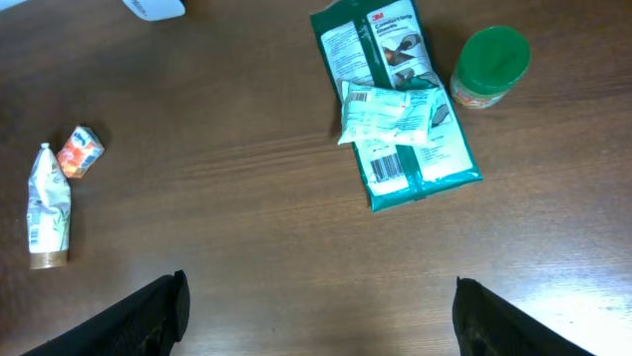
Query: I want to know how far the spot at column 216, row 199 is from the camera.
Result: 0.490 m.
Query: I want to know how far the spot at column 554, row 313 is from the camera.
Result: 0.377 m.
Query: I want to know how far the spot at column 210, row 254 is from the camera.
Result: 0.485 m.
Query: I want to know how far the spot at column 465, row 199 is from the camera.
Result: 0.409 m.
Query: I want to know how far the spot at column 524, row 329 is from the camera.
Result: 0.066 m.
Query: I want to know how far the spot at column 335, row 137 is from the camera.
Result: 0.455 m.
